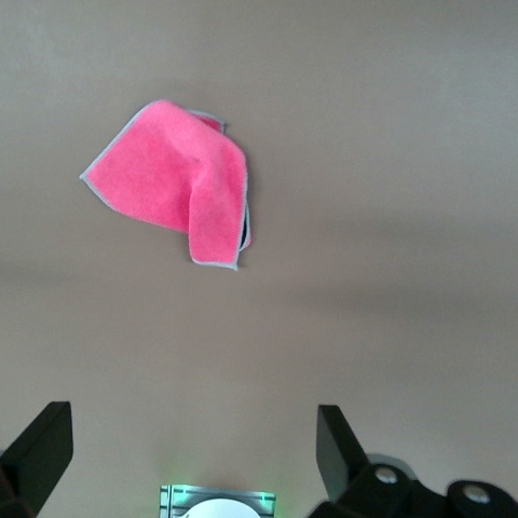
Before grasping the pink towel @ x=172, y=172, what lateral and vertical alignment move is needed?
Left by 0.054 metres; up by 0.129 metres.
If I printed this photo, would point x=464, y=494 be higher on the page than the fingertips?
No.
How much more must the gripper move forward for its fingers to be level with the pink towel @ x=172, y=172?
Approximately 0.384 metres.
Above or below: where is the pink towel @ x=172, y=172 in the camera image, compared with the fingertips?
Above.
